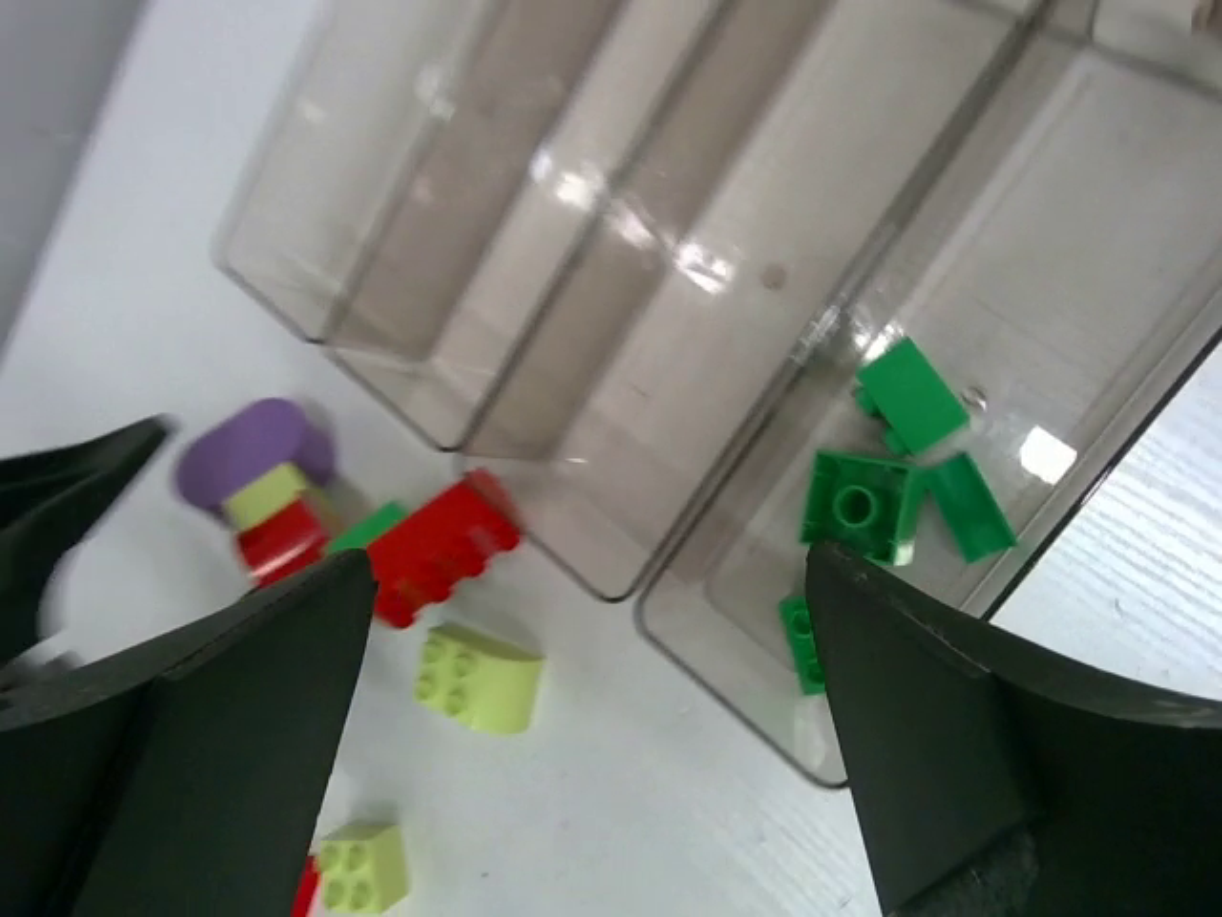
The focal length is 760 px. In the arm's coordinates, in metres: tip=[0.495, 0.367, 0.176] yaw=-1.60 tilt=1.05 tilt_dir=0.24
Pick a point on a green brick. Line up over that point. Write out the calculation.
Green brick: at (905, 392)
Going straight down, the gripper lands at: (755, 555)
Error right in the image ≈ 0.055 m
Error up in the image ≈ 0.048 m
Image right, in the arm's axes = (cos(yaw), sin(yaw)) = (cos(-1.60), sin(-1.60)) = (-0.029, -1.000)
Image up, in the arm's axes = (-sin(yaw), cos(yaw)) = (1.000, -0.029)
Move = error right * image right + error up * image up = 0.055 * (-0.029, -1.000) + 0.048 * (1.000, -0.029) = (0.046, -0.056) m
New position = tip + move = (0.495, 0.367) + (0.046, -0.056) = (0.541, 0.311) m
Distance to move = sqrt(0.046^2 + (-0.056)^2) = 0.072 m
Already lined up (within 0.02 m)? 0.072 >= 0.02, so no
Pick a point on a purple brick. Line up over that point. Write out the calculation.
Purple brick: at (270, 434)
Going straight down, the gripper lands at: (755, 555)
Error right in the image ≈ -0.208 m
Error up in the image ≈ 0.054 m
Image right, in the arm's axes = (cos(yaw), sin(yaw)) = (cos(-1.60), sin(-1.60)) = (-0.029, -1.000)
Image up, in the arm's axes = (-sin(yaw), cos(yaw)) = (1.000, -0.029)
Move = error right * image right + error up * image up = -0.208 * (-0.029, -1.000) + 0.054 * (1.000, -0.029) = (0.060, 0.206) m
New position = tip + move = (0.495, 0.367) + (0.060, 0.206) = (0.555, 0.573) m
Distance to move = sqrt(0.060^2 + 0.206^2) = 0.215 m
Already lined up (within 0.02 m)? 0.215 >= 0.02, so no
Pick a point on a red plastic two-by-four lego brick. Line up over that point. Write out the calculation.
Red plastic two-by-four lego brick: at (281, 545)
Going straight down, the gripper lands at: (755, 555)
Error right in the image ≈ -0.174 m
Error up in the image ≈ 0.005 m
Image right, in the arm's axes = (cos(yaw), sin(yaw)) = (cos(-1.60), sin(-1.60)) = (-0.029, -1.000)
Image up, in the arm's axes = (-sin(yaw), cos(yaw)) = (1.000, -0.029)
Move = error right * image right + error up * image up = -0.174 * (-0.029, -1.000) + 0.005 * (1.000, -0.029) = (0.010, 0.174) m
New position = tip + move = (0.495, 0.367) + (0.010, 0.174) = (0.505, 0.541) m
Distance to move = sqrt(0.010^2 + 0.174^2) = 0.174 m
Already lined up (within 0.02 m)? 0.174 >= 0.02, so no
